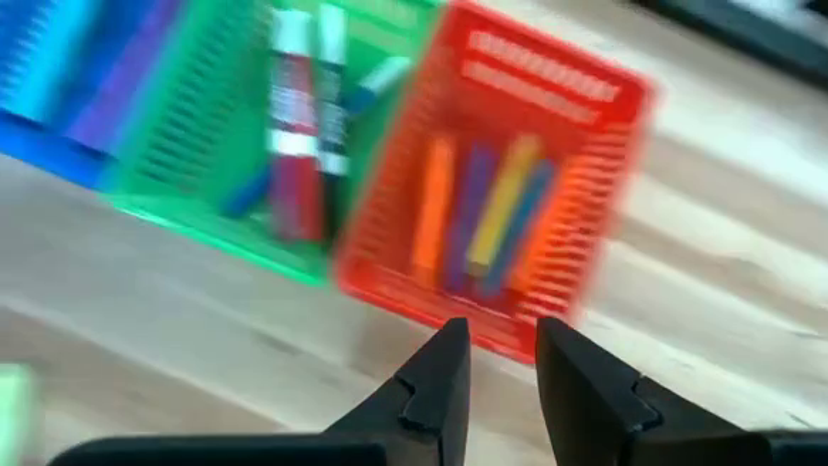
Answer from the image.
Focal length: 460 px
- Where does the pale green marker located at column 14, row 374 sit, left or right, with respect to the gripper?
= left
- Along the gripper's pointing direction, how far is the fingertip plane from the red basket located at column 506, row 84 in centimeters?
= 18.7
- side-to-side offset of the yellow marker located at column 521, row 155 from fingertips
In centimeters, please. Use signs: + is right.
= 2.3
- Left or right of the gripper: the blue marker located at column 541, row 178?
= right
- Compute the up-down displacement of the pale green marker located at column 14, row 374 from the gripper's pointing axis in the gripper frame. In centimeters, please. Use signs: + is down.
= 9.3
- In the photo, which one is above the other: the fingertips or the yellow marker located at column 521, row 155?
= the yellow marker located at column 521, row 155
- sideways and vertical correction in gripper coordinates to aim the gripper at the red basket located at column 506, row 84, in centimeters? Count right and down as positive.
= 1.3, -5.6
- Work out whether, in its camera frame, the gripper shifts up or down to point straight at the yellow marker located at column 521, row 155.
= up
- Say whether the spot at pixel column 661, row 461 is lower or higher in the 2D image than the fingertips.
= lower
